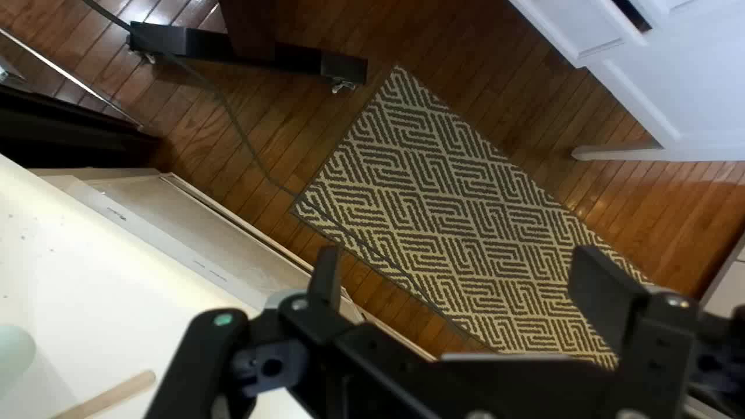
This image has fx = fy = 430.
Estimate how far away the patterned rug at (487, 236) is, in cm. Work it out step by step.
Real span ~ 56.7 cm
Edges: (436, 308), (530, 179)
Span in pixels = sqrt((530 - 436)**2 + (308 - 179)**2) = 160 px
Distance = focal length * real span / span in pixels = 430 * 56.7 / 160 = 152.4 cm
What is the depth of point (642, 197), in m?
1.63
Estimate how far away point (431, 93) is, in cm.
141.2
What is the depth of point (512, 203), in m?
1.52
